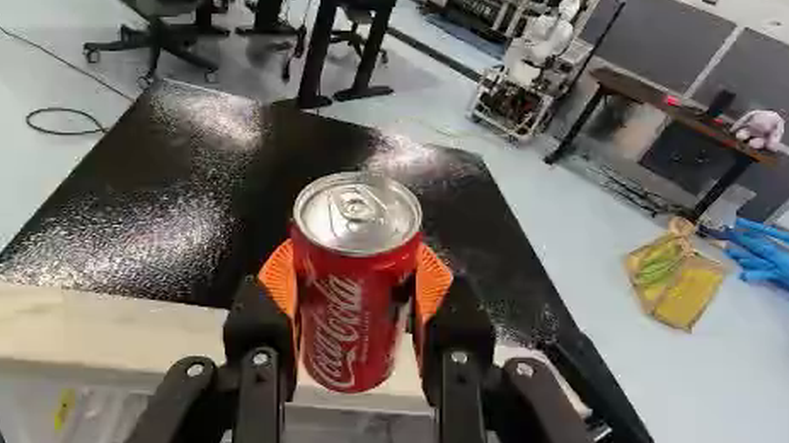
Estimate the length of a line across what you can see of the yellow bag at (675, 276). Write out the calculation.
Real size ≈ 37.3 cm
Edge pixels: (650, 244), (703, 311)
Apparent size = √((703 − 650)² + (311 − 244)²) = 85 px
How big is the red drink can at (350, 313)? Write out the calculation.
Real size ≈ 8.3 cm
Edge pixels: (345, 390), (360, 175)
Apparent size = √((360 − 345)² + (390 − 175)²) = 216 px
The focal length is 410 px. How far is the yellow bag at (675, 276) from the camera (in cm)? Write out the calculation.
Depth = focal length × real size ÷ apparent size = 410 × 37.3 ÷ 85 = 179.9 cm
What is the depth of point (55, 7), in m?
2.387
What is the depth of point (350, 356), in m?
0.146
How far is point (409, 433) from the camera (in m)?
0.588
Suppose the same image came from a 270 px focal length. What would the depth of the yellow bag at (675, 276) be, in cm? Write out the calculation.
Depth = focal length × real size ÷ apparent size = 270 × 37.3 ÷ 85 = 118.5 cm
